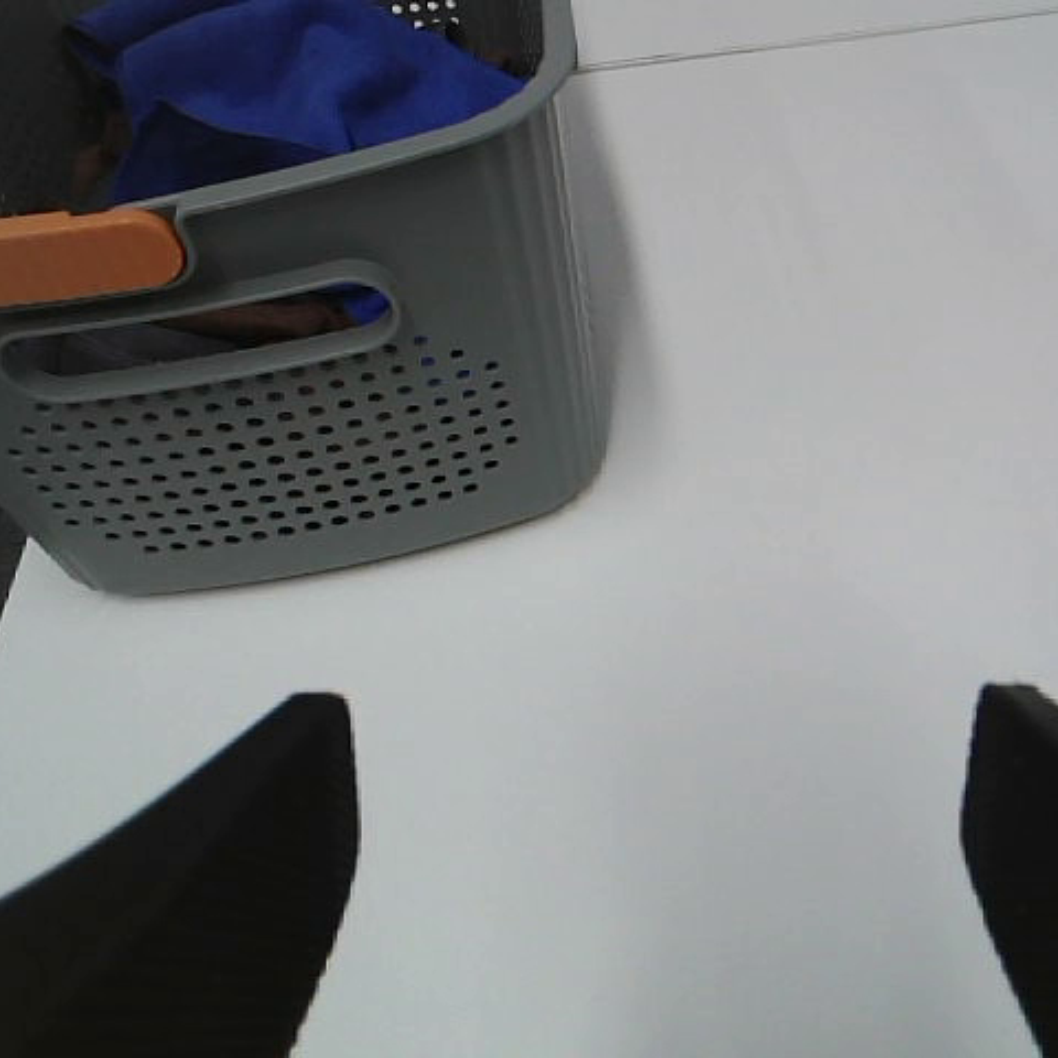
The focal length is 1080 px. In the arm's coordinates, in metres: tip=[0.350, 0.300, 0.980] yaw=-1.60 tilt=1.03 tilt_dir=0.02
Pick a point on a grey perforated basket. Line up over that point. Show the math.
Grey perforated basket: pixel (309, 439)
Where the gripper would land: below the picture
Gap right in the picture ≈ -0.132 m
Gap up in the picture ≈ 0.200 m
Picture right, in the arm's axes = (cos(yaw), sin(yaw)) = (cos(-1.60), sin(-1.60)) = (-0.029, -1.000)
Picture up, in the arm's axes = (-sin(yaw), cos(yaw)) = (1.000, -0.029)
Move = gap right × picture right + gap up × picture up = -0.132 × (-0.029, -1.000) + 0.200 × (1.000, -0.029) = (0.204, 0.126) m
Goal = tip + move = (0.350, 0.300) + (0.204, 0.126) = (0.554, 0.426) m
Distance to move = √(0.204² + 0.126²) = 0.240 m
Lined up before moving (within 0.02 m)? 0.240 ≥ 0.02, so no
